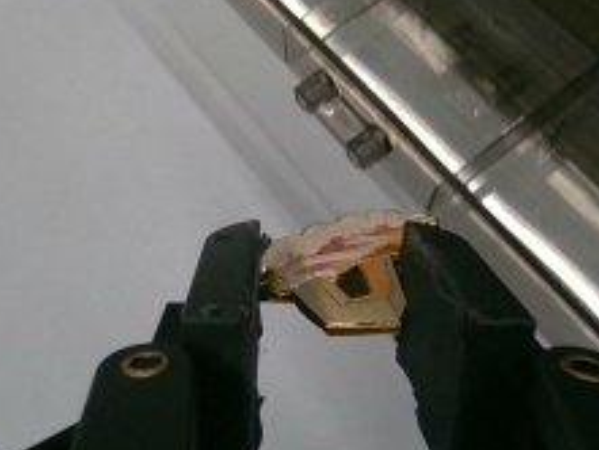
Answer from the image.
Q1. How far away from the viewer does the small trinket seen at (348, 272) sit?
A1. approximately 90mm

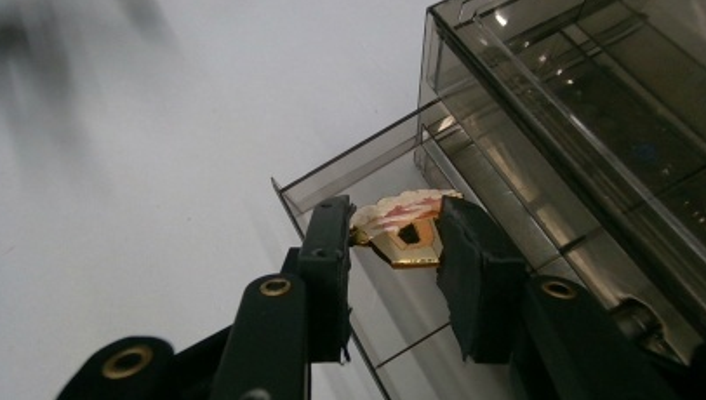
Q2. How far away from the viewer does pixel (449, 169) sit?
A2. approximately 200mm

